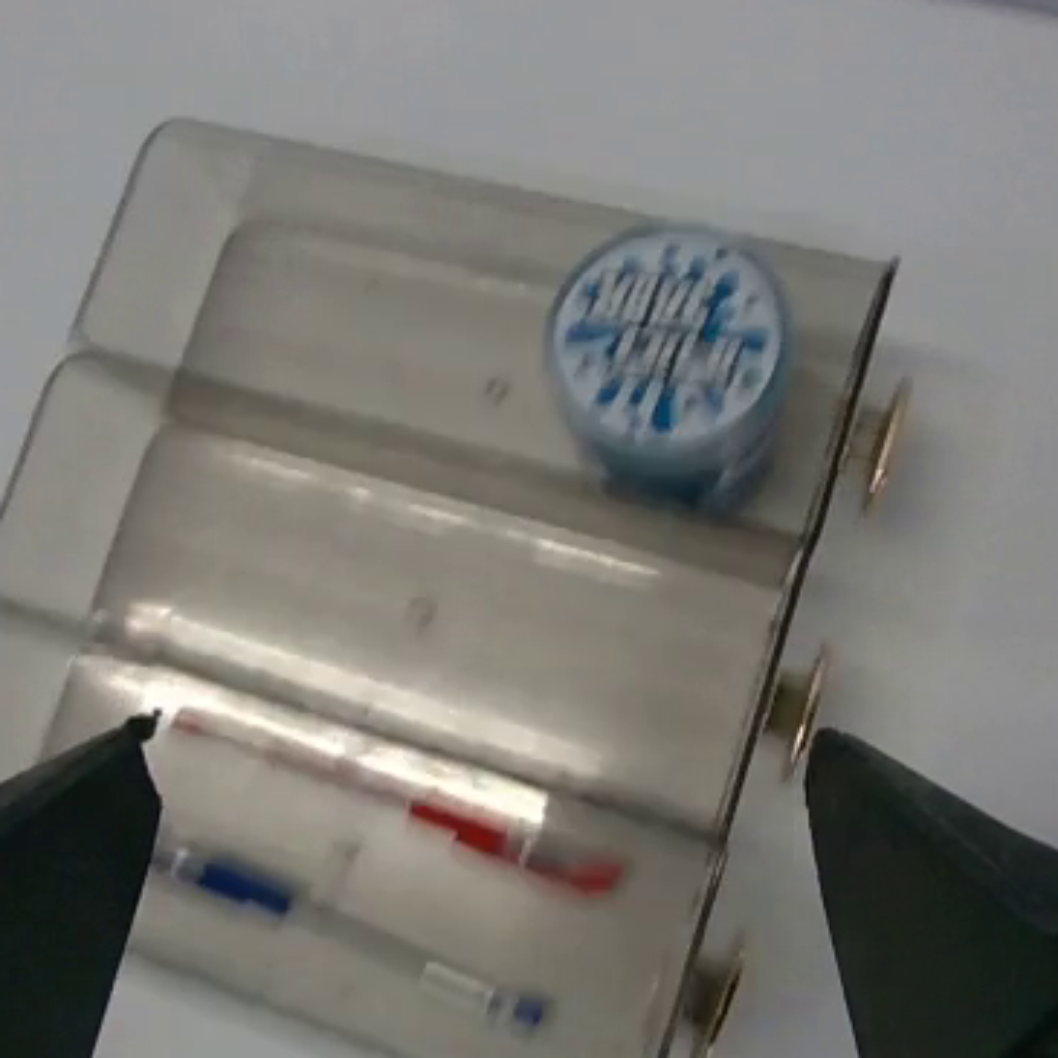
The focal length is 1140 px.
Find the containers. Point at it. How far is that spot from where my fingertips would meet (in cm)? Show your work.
Where the fingertips would meet: pixel (476, 758), depth ~ 14.9 cm
Containers: pixel (294, 505), depth ~ 37.4 cm
Forward = object depth - fingertip depth = 37.4 - 14.9 = 22.5 cm
Right of the fingertips ~ -6.9 cm
Down from the fingertips ~ -5.4 cm
Straight-line distance = sqrt(forward**2 + right**2 + down**2) = sqrt(22.5**2 + (-6.9)**2 + (-5.4)**2) = 24.1 cm
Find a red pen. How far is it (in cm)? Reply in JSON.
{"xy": [485, 836], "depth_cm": 34.7}
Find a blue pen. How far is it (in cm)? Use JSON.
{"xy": [244, 882], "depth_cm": 35.6}
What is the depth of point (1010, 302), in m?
0.350
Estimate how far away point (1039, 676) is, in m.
0.331
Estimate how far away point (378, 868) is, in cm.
35.0
